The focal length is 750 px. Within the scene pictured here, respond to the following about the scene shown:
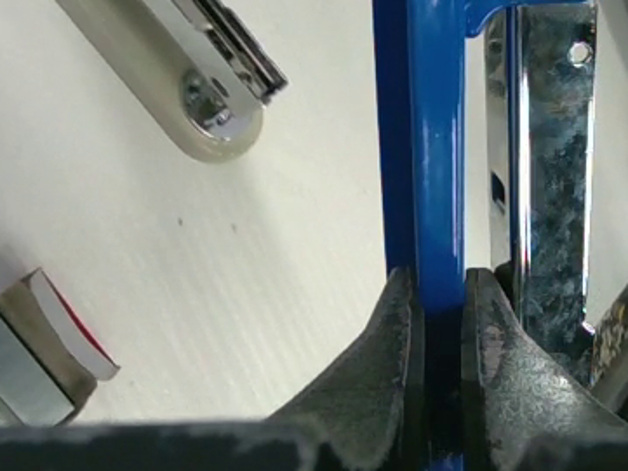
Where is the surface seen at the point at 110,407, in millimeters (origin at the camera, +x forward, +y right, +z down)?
(244, -59, 51)

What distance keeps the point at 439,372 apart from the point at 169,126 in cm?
19.2

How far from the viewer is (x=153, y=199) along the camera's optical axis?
0.26 metres

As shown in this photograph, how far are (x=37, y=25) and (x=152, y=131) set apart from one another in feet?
0.15

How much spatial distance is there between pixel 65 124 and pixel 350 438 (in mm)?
197

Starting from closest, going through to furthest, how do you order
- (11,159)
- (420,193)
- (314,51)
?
1. (420,193)
2. (11,159)
3. (314,51)

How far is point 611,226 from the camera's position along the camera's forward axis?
0.45 meters

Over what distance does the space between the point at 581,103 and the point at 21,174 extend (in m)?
0.17

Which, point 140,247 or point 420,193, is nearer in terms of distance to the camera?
point 420,193

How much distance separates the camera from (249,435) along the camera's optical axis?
0.119 feet

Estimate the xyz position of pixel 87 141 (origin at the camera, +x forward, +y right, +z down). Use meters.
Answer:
(0.249, -0.068, -0.030)

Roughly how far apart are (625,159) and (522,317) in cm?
39.1

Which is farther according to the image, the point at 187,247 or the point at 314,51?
the point at 314,51

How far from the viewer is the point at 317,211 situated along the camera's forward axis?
11.94 inches

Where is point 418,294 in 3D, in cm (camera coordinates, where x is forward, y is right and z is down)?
(11.8, 1.7, 0.9)

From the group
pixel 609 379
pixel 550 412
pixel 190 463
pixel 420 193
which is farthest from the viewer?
pixel 609 379

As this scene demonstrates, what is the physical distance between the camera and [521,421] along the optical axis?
75 mm

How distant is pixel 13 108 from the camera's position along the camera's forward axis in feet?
0.78

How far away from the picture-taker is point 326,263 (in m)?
0.30

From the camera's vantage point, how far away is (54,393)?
0.23 meters

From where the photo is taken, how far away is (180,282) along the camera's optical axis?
0.863 ft
